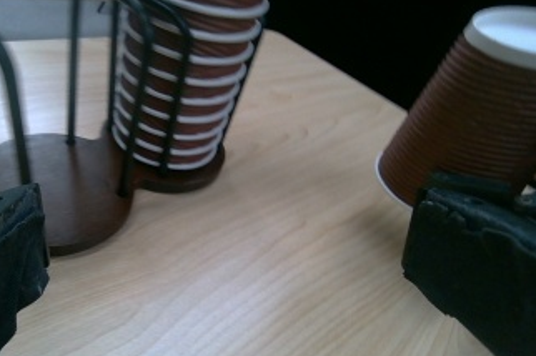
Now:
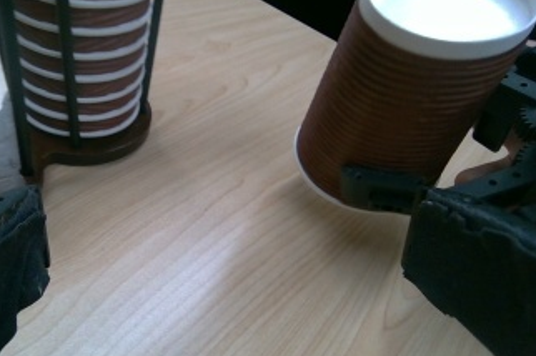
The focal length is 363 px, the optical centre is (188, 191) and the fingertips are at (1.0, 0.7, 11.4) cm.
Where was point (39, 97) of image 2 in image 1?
[139, 130]
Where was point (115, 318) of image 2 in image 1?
[195, 331]
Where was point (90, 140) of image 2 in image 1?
[175, 172]
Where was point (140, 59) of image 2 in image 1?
[227, 106]
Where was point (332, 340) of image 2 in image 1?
out of view
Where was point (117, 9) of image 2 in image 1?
[223, 65]
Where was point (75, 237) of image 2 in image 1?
[159, 255]
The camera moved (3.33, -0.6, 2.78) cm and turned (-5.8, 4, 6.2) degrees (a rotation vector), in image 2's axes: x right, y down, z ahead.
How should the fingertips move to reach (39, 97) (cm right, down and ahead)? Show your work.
Match in image 1: (139, 130)
Lens distortion: small
Corrected for the turn = (139, 130) rotated by (5.8, -4, -6.2) degrees = (103, 98)
Parallax in x = 103 - 39 = 64 px
Pixels from centre = 103 - 188 = -85 px
Depth = (focal length * move right - pixels from centre * move ahead) / parallax = (363 * 3.33 - (-85) * 2.78) / 64 = (1208.79 - (-236.3)) / 64 = 1445.09 / 64 = 22.6 cm
Right of the camera = (x - centre x) * depth / focal length = (39 - 188) * 22.6 / 363 = -9.3 cm
Down from the camera = (y - centre y) * depth / focal length = (97 - 191) * 22.6 / 363 = -5.9 cm
Offset = (right, down, depth) - fingertips = (-9.3, -5.9, 22.6) - (1.0, 0.7, 11.4) = (-10.3, -6.6, 11.2) cm
Would the fingertips close on that exact spot? no
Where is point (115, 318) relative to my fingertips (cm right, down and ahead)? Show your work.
Match in image 1: (195, 331)
Lens distortion: small
Corrected for the turn = (195, 331) rotated by (5.8, -4, -6.2) degrees = (183, 290)
Parallax in x = 183 - 115 = 68 px
Pixels from centre = 183 - 188 = -5 px
Depth = (focal length * move right - pixels from centre * move ahead) / parallax = (363 * 3.33 - (-5) * 2.78) / 68 = (1208.79 - (-13.9)) / 68 = 1222.69 / 68 = 18.0 cm
Right of the camera = (x - centre x) * depth / focal length = (115 - 188) * 18.0 / 363 = -3.6 cm
Down from the camera = (y - centre y) * depth / focal length = (318 - 191) * 18.0 / 363 = 6.3 cm
Offset = (right, down, depth) - fingertips = (-3.6, 6.3, 18.0) - (1.0, 0.7, 11.4) = (-4.6, 5.6, 6.6) cm
Would the fingertips close on that exact spot? no
